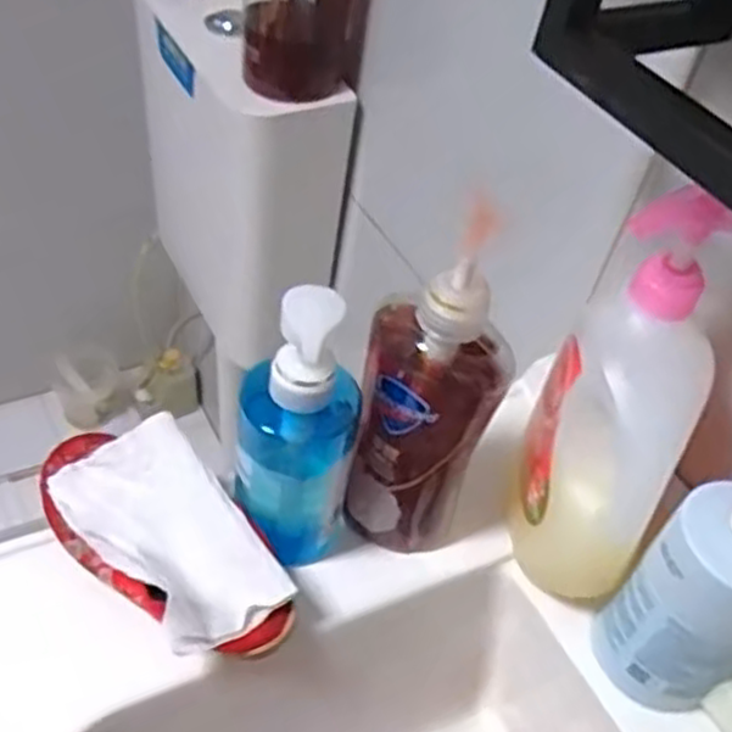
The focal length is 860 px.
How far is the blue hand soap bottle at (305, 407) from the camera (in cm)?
48.8
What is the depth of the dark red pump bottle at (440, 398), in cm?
48.1
